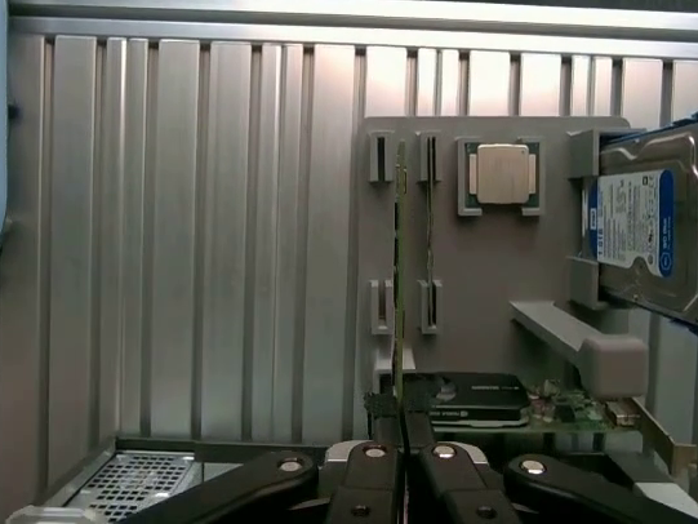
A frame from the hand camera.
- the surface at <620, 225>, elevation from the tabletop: 7.0 centimetres
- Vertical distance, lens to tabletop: 39.2 centimetres
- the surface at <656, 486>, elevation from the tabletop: 5.6 centimetres
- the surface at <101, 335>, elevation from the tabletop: 0.0 centimetres
